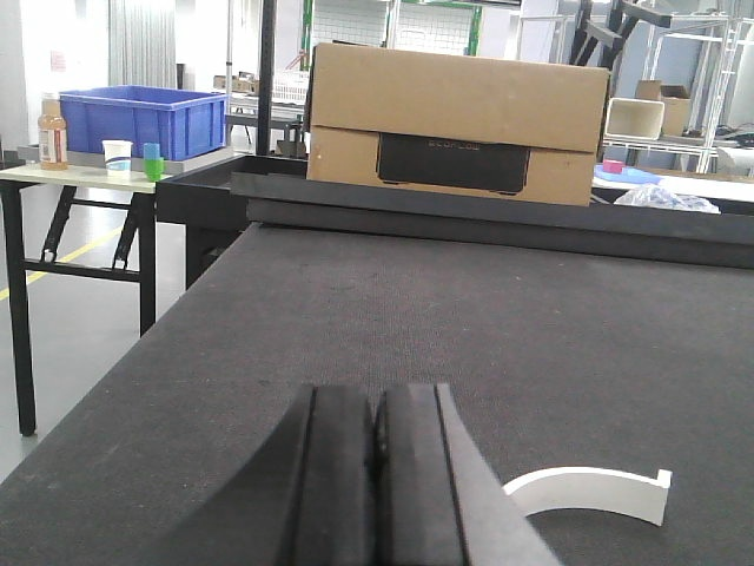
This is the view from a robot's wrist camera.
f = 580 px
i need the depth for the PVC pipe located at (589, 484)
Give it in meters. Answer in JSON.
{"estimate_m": 0.355}
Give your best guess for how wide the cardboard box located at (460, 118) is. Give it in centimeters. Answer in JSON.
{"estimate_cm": 21.2}
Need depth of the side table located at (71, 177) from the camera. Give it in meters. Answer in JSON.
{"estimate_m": 1.337}
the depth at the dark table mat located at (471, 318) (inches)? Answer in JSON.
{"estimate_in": 25.0}
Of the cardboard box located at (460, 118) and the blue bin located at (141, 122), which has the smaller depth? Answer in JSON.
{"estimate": "cardboard box"}
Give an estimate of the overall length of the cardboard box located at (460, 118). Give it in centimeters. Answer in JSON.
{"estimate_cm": 46.8}
